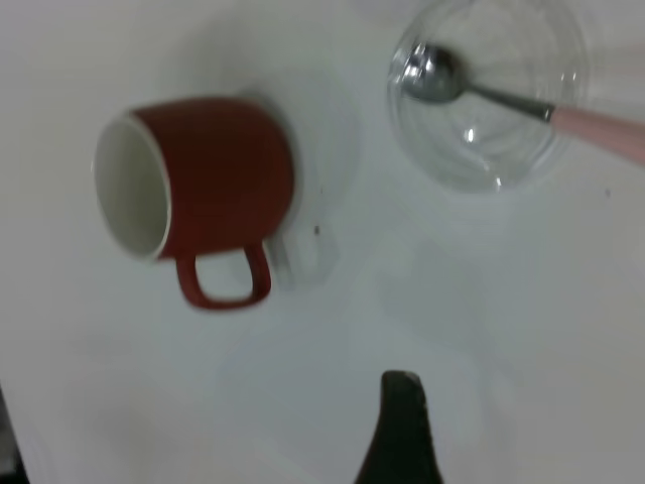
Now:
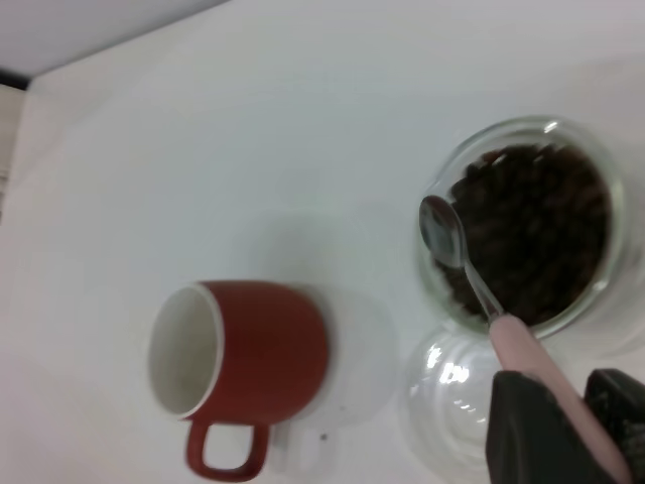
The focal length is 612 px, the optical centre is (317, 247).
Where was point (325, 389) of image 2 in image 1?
[300, 184]
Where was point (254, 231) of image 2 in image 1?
[174, 71]
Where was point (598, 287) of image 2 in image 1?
out of view
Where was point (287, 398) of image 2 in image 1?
[262, 200]
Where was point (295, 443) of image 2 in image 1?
[293, 251]
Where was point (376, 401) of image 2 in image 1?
[350, 165]
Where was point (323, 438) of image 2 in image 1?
[316, 232]
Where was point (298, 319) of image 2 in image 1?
[242, 117]
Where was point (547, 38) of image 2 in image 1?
out of view
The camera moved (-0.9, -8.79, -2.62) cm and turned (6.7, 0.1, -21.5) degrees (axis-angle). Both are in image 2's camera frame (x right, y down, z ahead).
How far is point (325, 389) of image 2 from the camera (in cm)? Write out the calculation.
In image 1: (300, 184)
Lens distortion: small
With the camera's turn undone = (300, 184) rotated by (-6.7, -0.1, 21.5) degrees = (310, 252)
Disparity in y = 252 − 389 = -137 px
Pixels from centre = 252 − 247 = 5 px
Depth = (focal length × move down − pixels from centre × move ahead) / disparity = (612 × (-8.79) − 5 × (-2.62)) / (-137) = (-5379.48 − (-13.1)) / (-137) = -5366.38 / (-137) = 39.2 cm
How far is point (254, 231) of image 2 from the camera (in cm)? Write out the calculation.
In image 1: (174, 71)
Lens distortion: small
With the camera's turn undone = (174, 71) rotated by (-6.7, -0.1, 21.5) degrees = (236, 106)
Disparity in y = 106 − 231 = -125 px
Pixels from centre = 106 − 247 = -141 px
Depth = (focal length × move down − pixels from centre × move ahead) / disparity = (612 × (-8.79) − (-141) × (-2.62)) / (-125) = (-5379.48 − 369.42) / (-125) = -5748.9 / (-125) = 46.0 cm
